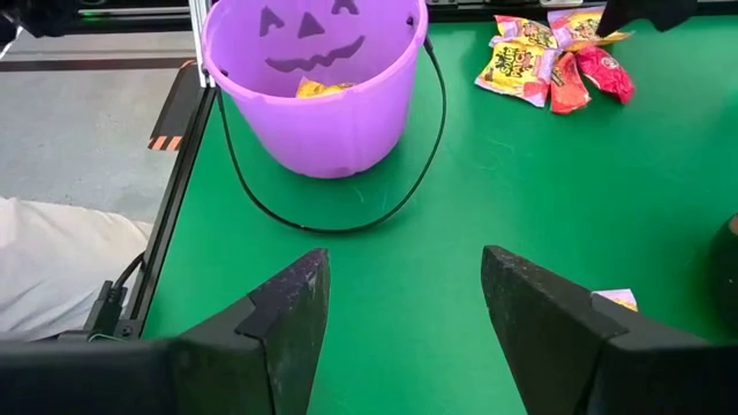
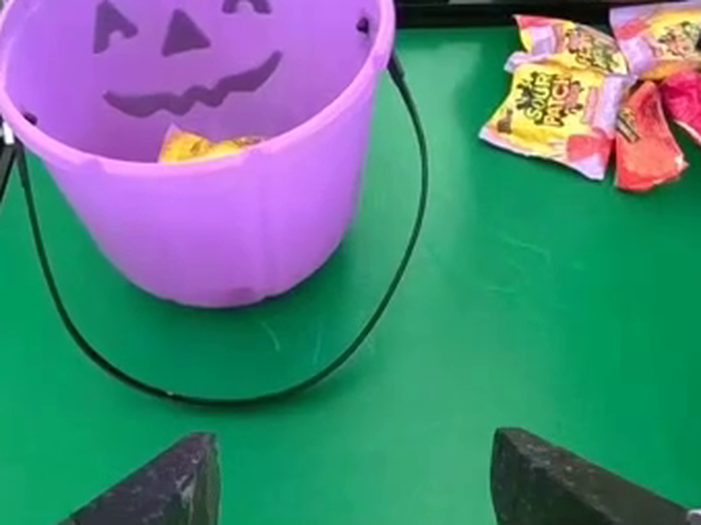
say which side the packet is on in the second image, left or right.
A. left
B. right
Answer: B
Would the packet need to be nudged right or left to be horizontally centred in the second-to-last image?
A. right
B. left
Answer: B
